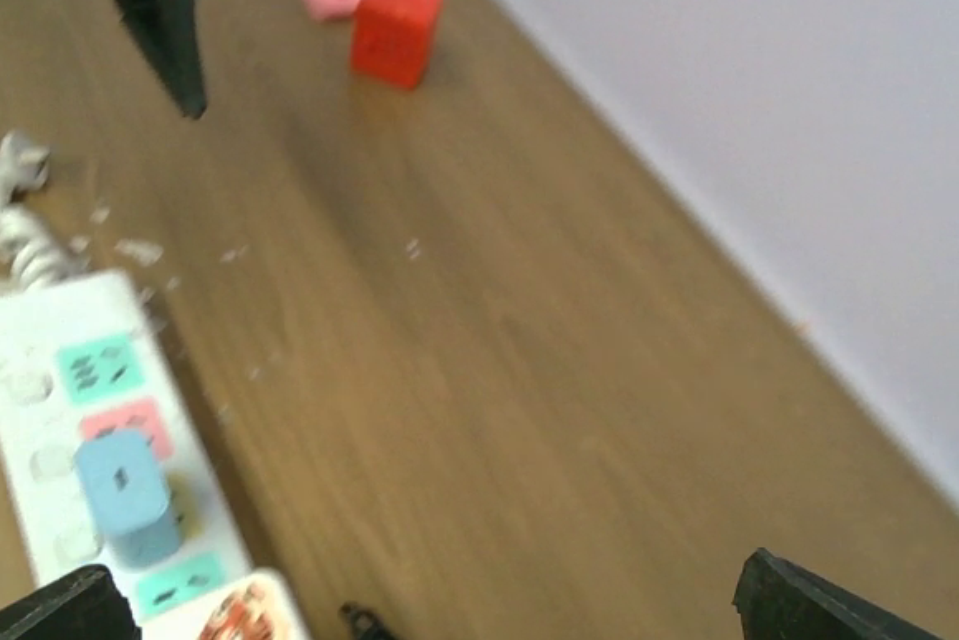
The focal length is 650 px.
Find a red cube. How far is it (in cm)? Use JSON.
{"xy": [399, 12], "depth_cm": 50.8}
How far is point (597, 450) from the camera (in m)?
0.394
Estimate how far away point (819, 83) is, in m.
0.453
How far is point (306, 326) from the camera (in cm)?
39.5
